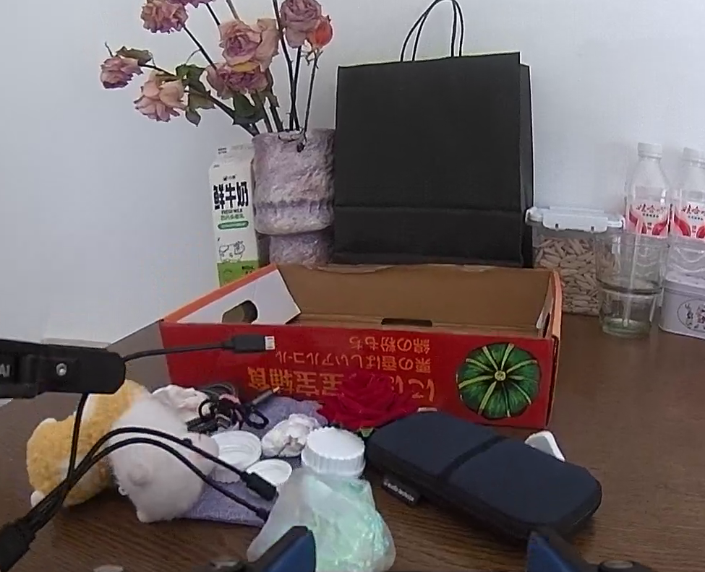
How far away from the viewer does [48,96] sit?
1112 mm

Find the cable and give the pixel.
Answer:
(82, 460)

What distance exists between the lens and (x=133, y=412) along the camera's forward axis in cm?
31.1

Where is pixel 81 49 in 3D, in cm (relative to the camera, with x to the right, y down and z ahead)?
(-62.2, -57.3, 103.7)

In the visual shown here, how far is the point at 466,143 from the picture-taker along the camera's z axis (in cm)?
64.3

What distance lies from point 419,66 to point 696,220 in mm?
404

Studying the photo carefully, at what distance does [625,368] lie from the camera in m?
0.461

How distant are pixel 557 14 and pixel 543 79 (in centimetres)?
10.4

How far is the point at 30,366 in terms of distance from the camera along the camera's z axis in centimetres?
12.6

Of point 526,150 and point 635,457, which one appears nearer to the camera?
point 635,457

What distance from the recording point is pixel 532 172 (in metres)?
0.721

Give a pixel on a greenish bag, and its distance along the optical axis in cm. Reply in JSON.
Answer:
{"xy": [339, 518], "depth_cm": 20.4}

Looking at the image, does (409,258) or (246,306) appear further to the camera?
(409,258)

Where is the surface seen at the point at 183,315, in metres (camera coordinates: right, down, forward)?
(-0.156, 0.022, 0.480)

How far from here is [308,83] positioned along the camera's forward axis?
832 millimetres

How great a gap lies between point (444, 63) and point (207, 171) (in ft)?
1.621

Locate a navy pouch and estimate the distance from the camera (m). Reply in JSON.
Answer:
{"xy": [484, 474], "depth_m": 0.267}

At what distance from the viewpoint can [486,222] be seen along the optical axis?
0.649 m

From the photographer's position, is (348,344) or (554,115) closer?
(348,344)

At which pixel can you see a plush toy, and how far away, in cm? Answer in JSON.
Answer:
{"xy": [147, 460], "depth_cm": 27.5}

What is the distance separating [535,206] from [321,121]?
0.362m
